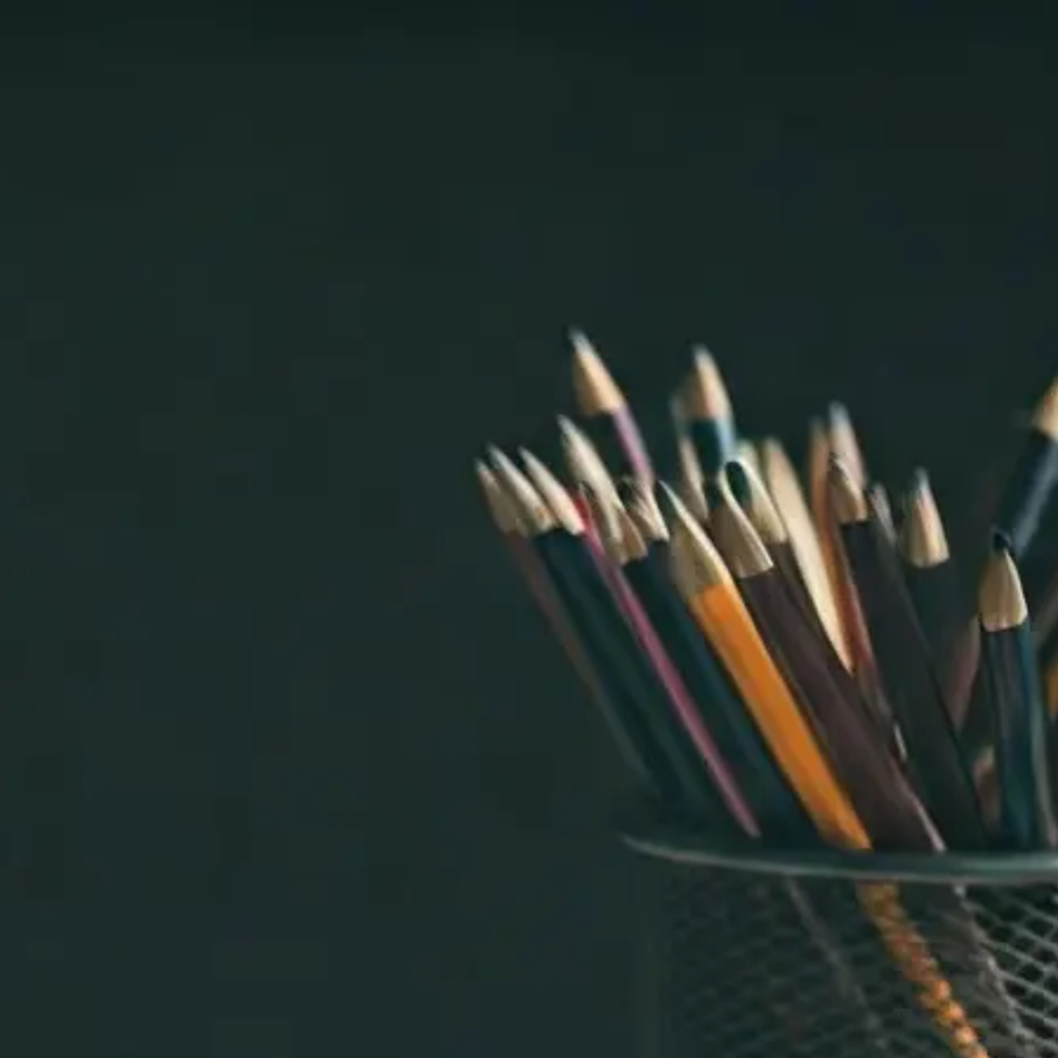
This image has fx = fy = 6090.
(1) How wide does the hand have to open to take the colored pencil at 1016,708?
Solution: 0.8cm
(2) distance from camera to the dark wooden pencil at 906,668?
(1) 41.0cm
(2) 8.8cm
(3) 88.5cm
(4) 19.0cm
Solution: 3
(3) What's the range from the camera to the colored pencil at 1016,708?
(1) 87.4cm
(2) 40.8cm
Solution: 1
